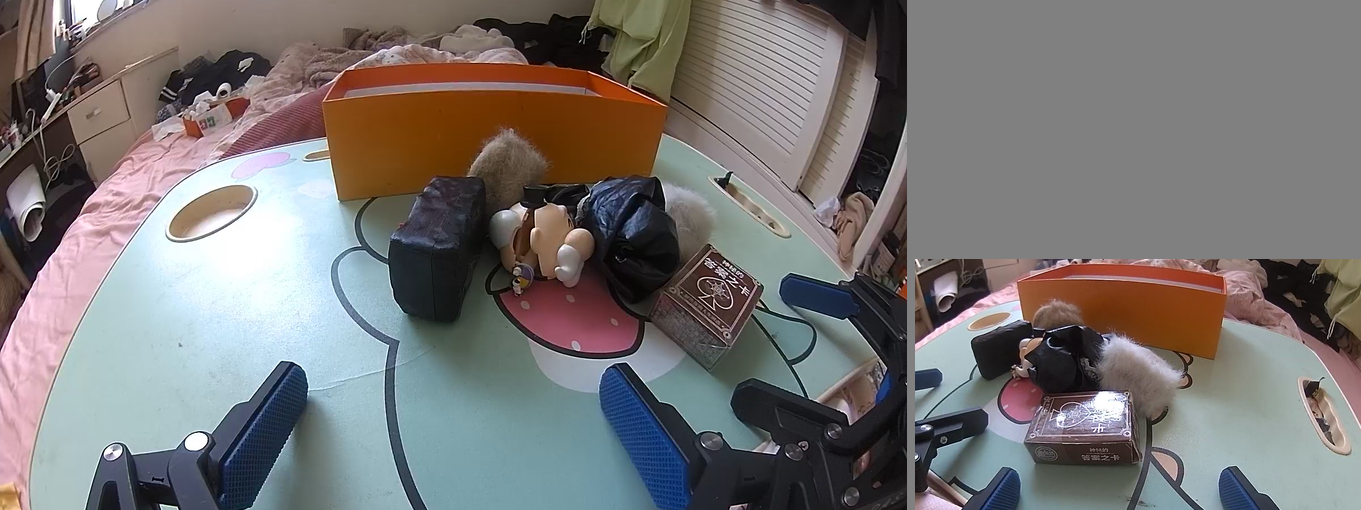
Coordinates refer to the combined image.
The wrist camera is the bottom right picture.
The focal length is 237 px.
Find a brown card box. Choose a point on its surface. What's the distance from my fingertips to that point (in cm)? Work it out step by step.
Where the fingertips would meet: at (1122, 466), depth ≈ 12.9 cm
Brown card box: at (1084, 427), depth ≈ 11.8 cm
Ahead = object depth − fingertip depth = 11.8 − 12.9 = -1.1 cm
Right of the fingertips ≈ -2.0 cm
Down from the fingertips ≈ -2.4 cm
Total distance = √(ahead² + right² + down²) = √((-1.1)² + (-2.0)² + (-2.4)²) = 3.3 cm
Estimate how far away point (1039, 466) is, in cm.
12.4
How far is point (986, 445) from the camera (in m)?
0.134
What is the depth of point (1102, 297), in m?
0.214
